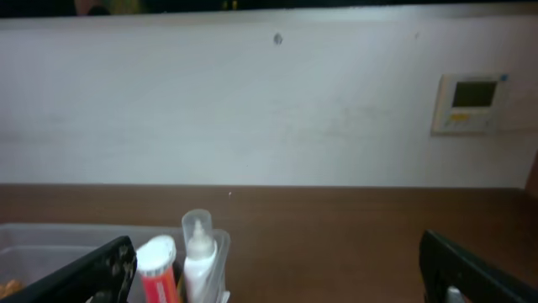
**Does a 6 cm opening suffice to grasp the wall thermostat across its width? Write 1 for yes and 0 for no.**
0

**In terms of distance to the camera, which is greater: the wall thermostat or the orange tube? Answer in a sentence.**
I think the wall thermostat.

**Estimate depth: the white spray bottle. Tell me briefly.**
Maybe 29.1 cm.

